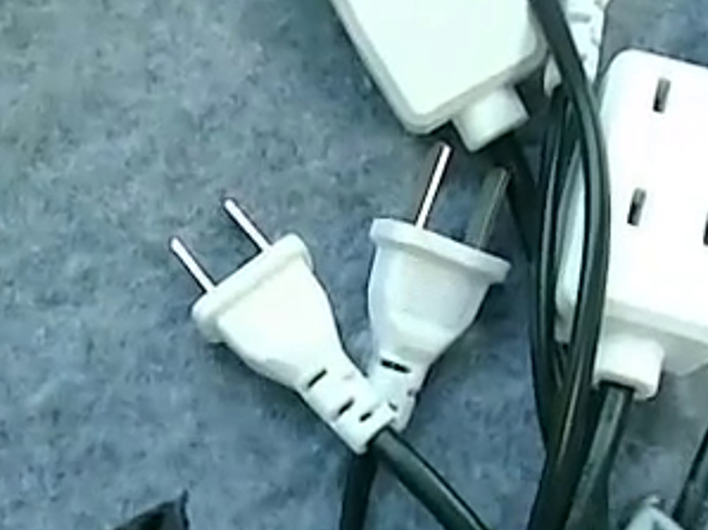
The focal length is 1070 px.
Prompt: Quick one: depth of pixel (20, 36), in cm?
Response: It's 21.6 cm away.

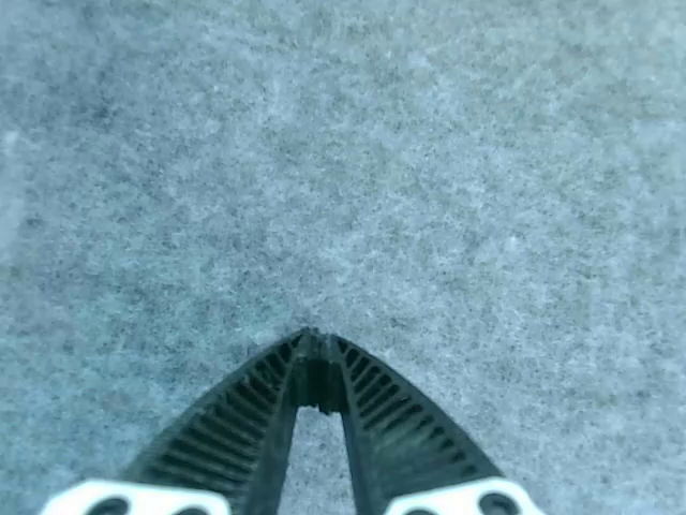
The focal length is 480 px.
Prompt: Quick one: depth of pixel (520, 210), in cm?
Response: It's 14.9 cm away.

